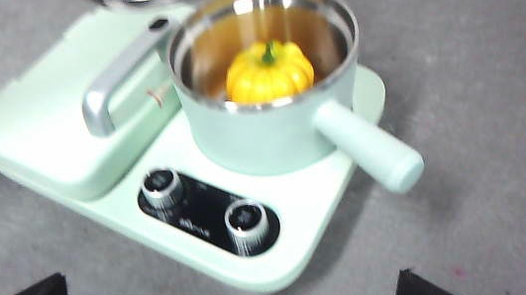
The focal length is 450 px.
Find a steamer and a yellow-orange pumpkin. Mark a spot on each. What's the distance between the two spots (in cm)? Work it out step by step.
Steamer: pixel (267, 133), depth ~ 34.5 cm
Yellow-orange pumpkin: pixel (269, 73), depth ~ 38.9 cm
Offset across the image ~ 5.7 cm
Depth offset = 38.9 - 34.5 = 4.4 cm
Distance = sqrt(offset across the image**2 + depth offset**2) = sqrt(5.7**2 + 4.4**2) = 7.2 cm
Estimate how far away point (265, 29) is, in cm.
41.5
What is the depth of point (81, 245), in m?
0.446
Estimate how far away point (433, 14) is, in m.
0.570
